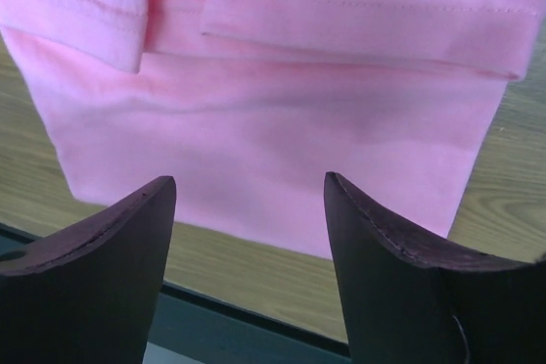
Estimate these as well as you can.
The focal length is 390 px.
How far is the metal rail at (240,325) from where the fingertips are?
roughly 26.1cm

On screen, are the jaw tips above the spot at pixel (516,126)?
no

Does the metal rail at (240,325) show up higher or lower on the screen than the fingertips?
lower

